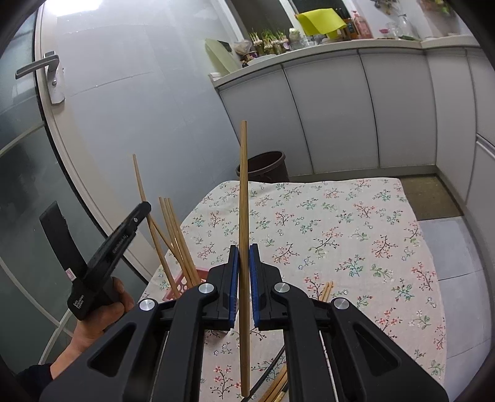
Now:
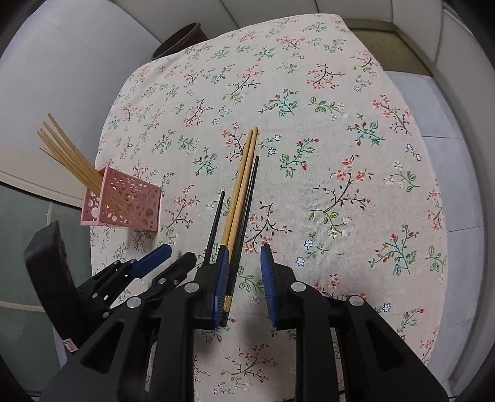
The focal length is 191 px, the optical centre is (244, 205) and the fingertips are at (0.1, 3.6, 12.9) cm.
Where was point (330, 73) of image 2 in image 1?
[388, 244]
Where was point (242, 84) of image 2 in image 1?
[325, 242]
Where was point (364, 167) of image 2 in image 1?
[397, 316]
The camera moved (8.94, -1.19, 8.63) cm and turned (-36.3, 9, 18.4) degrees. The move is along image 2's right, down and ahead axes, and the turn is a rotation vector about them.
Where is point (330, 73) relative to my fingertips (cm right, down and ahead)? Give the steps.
In image 1: (388, 244)
Lens distortion: too large to triangulate
Depth ≈ 19.3 cm
Right of the camera ≈ 11.7 cm
Down from the camera ≈ -17.8 cm
From the fingertips = (right, down, depth) − fingertips = (11.7, -17.8, 19.3) − (0.1, 3.6, 12.9) = (11.6, -21.4, 6.4) cm
Between the fingers? no
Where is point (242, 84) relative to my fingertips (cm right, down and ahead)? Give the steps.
In image 1: (325, 242)
Lens distortion: too large to triangulate
Depth ≈ 25.0 cm
Right of the camera ≈ -0.3 cm
Down from the camera ≈ -18.4 cm
From the fingertips = (right, down, depth) − fingertips = (-0.3, -18.4, 25.0) − (0.1, 3.6, 12.9) = (-0.4, -22.0, 12.1) cm
Between the fingers? no
